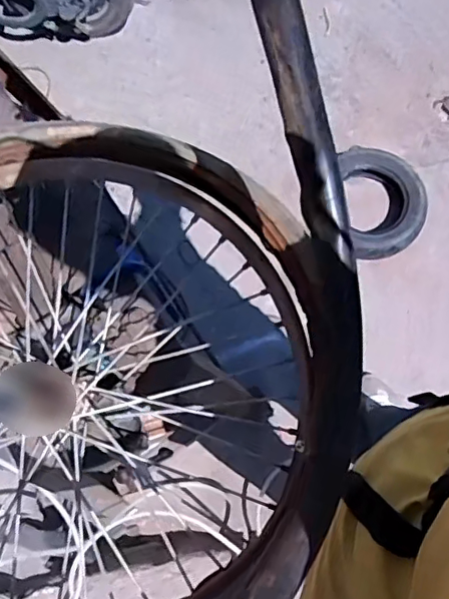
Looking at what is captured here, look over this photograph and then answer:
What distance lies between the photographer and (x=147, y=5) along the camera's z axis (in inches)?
68.24

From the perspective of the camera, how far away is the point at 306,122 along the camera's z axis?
405 millimetres

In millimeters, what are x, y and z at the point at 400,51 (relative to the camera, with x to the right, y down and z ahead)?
(545, -762, 1747)

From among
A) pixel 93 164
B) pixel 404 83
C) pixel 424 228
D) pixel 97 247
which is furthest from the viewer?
pixel 404 83

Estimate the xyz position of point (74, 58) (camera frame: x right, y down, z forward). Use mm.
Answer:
(-439, -709, 1697)

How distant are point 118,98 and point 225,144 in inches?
13.34

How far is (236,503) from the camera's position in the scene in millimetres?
1361

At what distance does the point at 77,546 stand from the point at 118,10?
142.9 centimetres

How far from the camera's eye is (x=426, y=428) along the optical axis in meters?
0.510

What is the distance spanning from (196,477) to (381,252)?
2.484ft

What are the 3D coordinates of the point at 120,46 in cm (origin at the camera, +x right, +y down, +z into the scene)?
(-30.5, -74.9, 170.7)

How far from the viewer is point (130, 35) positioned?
1.714m

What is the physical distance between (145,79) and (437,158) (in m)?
0.890

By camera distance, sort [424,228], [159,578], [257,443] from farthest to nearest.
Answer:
[424,228], [257,443], [159,578]

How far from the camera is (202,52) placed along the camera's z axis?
1.764 m

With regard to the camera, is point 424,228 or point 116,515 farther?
point 424,228

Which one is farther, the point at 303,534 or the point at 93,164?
the point at 93,164

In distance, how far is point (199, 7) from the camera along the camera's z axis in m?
1.775

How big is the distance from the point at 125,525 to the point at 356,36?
1.540 m

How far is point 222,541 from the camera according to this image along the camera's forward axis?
4.063ft

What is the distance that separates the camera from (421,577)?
36.6 cm

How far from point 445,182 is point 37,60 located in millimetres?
1232

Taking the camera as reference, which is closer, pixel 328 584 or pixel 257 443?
pixel 328 584
